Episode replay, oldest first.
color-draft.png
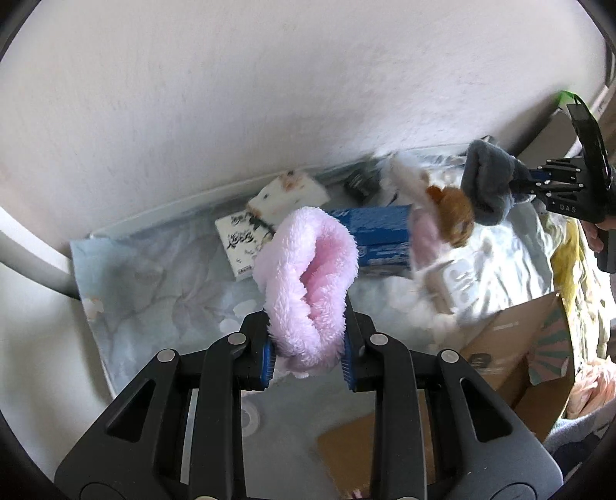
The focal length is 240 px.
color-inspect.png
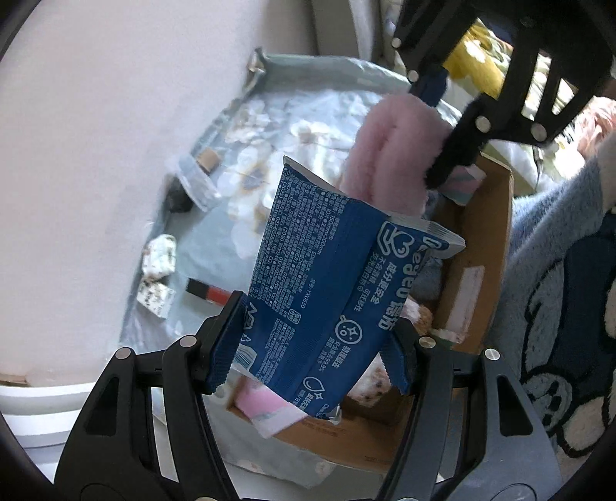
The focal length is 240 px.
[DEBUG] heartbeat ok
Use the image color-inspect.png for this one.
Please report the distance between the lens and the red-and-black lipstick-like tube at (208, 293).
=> roughly 12.6 inches
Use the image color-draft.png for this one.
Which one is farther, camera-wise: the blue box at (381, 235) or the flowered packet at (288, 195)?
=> the flowered packet
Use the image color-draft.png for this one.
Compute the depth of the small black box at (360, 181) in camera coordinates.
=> roughly 11.6 inches
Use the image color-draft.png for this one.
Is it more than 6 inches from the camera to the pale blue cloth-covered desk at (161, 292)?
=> yes
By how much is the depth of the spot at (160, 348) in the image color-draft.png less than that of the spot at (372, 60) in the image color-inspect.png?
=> 15.0 inches
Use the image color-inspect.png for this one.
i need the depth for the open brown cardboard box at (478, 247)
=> roughly 8.6 inches
